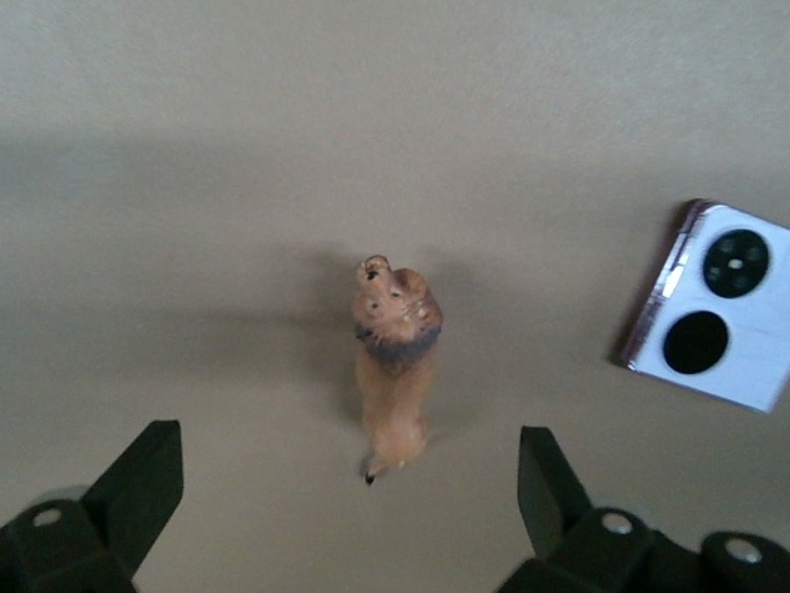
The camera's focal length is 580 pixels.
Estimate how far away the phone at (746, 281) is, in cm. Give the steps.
Real size: about 8.4 cm
Endpoints: (698, 389), (773, 224)
Apparent size = sqrt((773 - 698)^2 + (389 - 224)^2) = 181 px
Depth = focal length * real size / apparent size = 580 * 8.4 / 181 = 26.9 cm
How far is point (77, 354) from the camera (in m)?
0.27
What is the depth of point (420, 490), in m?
0.29
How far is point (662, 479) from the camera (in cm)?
29.6
